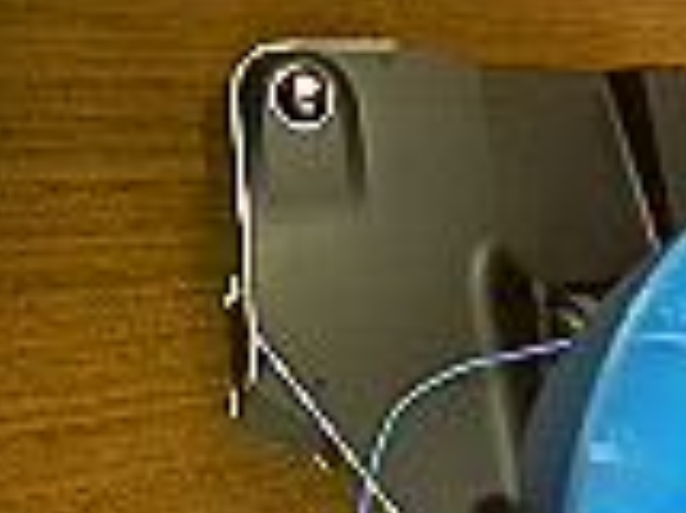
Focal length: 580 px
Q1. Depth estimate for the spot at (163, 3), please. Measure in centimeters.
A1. 78.4

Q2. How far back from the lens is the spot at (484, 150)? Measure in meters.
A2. 0.513

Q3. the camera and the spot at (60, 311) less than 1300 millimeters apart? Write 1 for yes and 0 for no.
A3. 1

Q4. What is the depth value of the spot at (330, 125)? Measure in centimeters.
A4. 49.1

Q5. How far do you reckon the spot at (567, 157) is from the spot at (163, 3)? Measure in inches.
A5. 21.6

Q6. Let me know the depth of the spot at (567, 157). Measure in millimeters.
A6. 583

